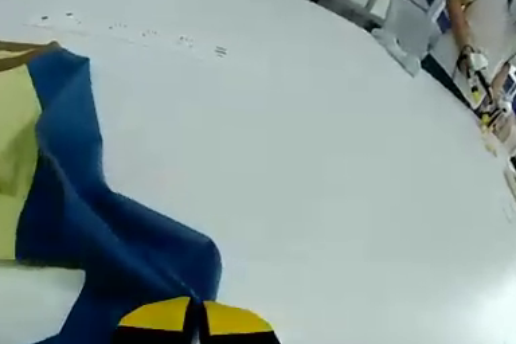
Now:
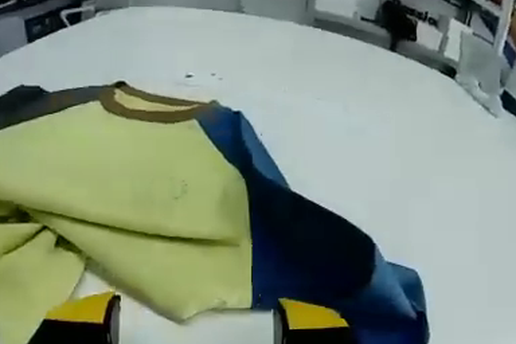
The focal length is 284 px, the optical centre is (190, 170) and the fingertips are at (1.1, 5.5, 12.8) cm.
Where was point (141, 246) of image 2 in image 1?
out of view
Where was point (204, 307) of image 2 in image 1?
out of view
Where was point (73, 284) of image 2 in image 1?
out of view
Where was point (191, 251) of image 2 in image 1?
out of view
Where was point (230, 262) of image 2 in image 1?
[4, 211]
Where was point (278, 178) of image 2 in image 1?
[80, 123]
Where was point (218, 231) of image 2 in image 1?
out of view
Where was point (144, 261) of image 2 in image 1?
out of view
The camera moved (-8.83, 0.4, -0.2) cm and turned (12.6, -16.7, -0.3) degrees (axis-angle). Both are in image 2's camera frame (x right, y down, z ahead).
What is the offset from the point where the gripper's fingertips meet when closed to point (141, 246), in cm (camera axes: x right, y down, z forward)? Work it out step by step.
In image 1: out of view, so can't triangulate
Depth by eye ≈ 16.2 cm
Right of the camera ≈ -2.9 cm
Down from the camera ≈ 4.5 cm
Offset = (right, down, depth) − fingertips = (-2.9, 4.5, 16.2) − (1.1, 5.5, 12.8) = (-4.0, -1.0, 3.4) cm
Between the fingers? no
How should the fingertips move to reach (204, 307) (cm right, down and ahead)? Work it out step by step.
In image 1: out of view, so can't triangulate
Depth by eye ≈ 13.6 cm
Right of the camera ≈ 0.8 cm
Down from the camera ≈ 7.1 cm
Offset = (right, down, depth) − fingertips = (0.8, 7.1, 13.6) − (1.1, 5.5, 12.8) = (-0.3, 1.6, 0.8) cm
Between the fingers? maybe
